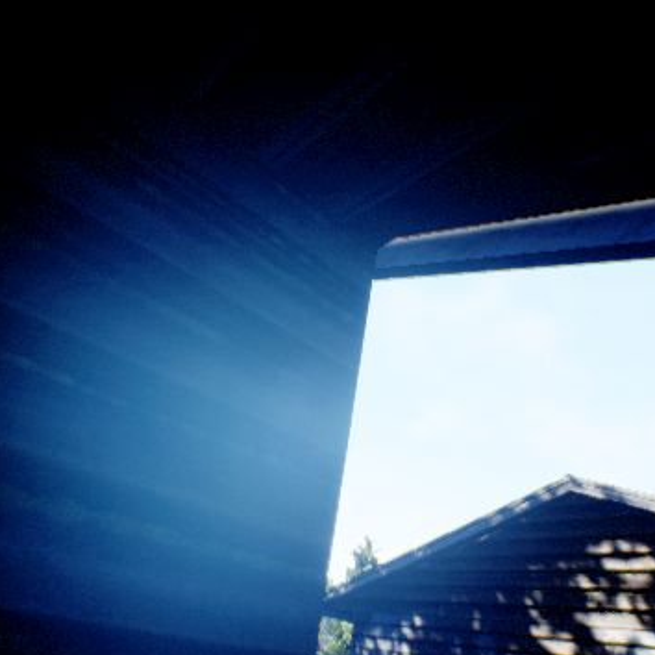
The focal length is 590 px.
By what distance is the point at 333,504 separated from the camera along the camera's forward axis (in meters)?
1.43

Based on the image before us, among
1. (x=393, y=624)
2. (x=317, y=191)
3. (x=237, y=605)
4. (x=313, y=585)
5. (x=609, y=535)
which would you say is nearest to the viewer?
(x=237, y=605)

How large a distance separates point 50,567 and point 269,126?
1.09 meters

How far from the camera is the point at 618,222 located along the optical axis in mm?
1737

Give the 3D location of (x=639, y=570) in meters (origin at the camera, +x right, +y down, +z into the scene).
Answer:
(4.63, 3.60, 8.17)

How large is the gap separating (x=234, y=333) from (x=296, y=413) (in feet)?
0.80

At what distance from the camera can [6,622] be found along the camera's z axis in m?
0.90

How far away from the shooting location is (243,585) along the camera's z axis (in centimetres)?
120

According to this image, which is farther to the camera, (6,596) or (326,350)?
(326,350)

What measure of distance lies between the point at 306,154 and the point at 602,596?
9.18 metres

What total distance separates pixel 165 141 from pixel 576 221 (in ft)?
3.96

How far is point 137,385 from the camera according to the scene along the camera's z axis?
1188 mm

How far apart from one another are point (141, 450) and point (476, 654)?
10.2 meters

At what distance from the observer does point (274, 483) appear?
1.33m

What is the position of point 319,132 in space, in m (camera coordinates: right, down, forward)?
(-0.02, -0.45, 1.51)

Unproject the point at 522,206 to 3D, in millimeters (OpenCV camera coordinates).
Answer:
(629, -378, 1977)

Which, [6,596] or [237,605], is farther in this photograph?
[237,605]

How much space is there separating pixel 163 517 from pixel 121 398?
0.25 metres

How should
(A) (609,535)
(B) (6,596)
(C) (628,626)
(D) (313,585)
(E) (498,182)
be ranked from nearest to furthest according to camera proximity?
(B) (6,596), (D) (313,585), (E) (498,182), (C) (628,626), (A) (609,535)

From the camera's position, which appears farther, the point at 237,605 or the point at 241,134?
the point at 241,134

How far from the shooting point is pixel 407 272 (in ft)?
8.18

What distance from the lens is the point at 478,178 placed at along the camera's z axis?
155cm

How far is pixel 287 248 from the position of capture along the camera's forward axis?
5.20 ft
